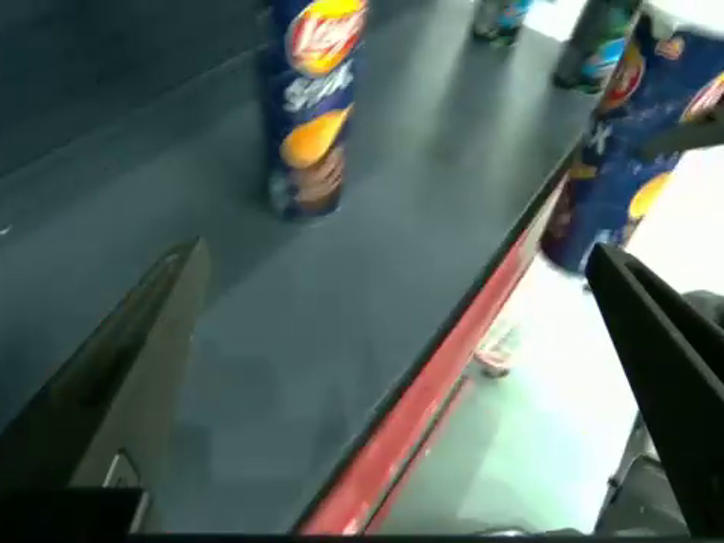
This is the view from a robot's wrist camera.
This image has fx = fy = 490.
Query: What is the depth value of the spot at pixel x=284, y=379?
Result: About 32.2 centimeters
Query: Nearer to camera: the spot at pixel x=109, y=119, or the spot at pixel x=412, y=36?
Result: The spot at pixel x=109, y=119
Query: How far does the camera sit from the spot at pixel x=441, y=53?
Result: About 62.2 centimeters
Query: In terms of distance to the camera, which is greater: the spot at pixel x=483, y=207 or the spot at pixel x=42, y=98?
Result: The spot at pixel x=483, y=207
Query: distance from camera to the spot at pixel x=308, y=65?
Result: About 30.0 centimeters
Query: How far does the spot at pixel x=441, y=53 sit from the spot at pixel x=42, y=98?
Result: About 45.3 centimeters
